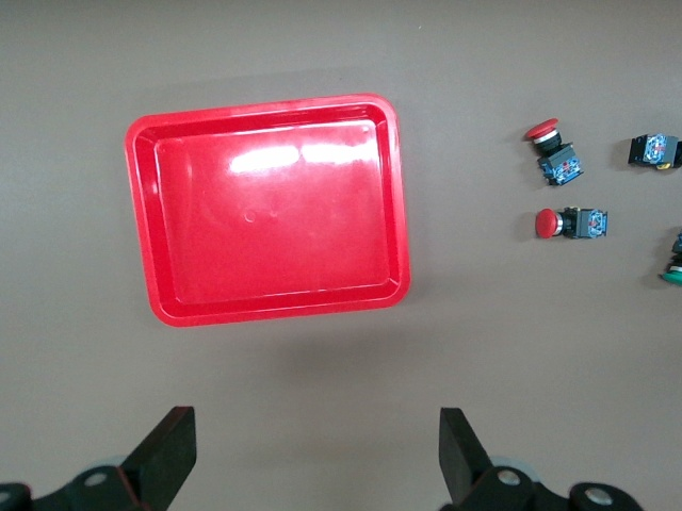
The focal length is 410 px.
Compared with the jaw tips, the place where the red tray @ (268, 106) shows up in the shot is higher.
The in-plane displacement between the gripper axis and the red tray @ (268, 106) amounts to 0.081 m left and 0.215 m up.
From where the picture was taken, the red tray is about 0.490 m away.
